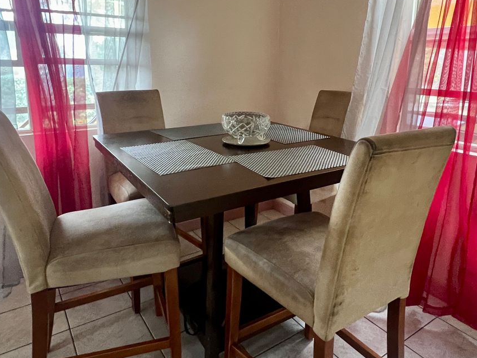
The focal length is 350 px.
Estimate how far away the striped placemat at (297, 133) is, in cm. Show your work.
Edge pixels: (271, 123), (328, 137)
Actual size ≈ 30.4 cm
Size in the image = √((328 - 271)² + (137 - 123)²) = 59 px
Distance from the camera = focal length · actual size / size in the image = 350 · 30.4 / 59 = 180.3 cm
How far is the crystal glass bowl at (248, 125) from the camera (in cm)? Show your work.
Edge pixels: (221, 124), (270, 124)
Actual size ≈ 22.4 cm
Size in the image = 270 - 221 = 49 px
Distance from the camera = focal length · actual size / size in the image = 350 · 22.4 / 49 = 160.0 cm
